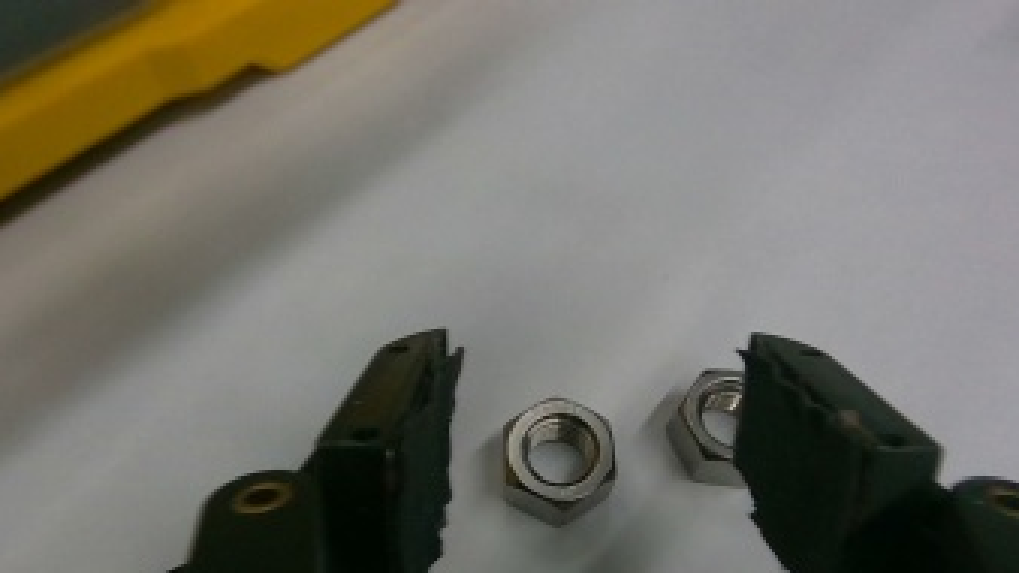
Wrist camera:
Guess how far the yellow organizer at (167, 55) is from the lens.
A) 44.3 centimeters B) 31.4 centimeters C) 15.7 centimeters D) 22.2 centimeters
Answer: C)
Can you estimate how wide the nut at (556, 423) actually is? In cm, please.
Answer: 2.0 centimeters
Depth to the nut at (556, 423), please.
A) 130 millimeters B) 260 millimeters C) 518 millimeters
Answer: A)
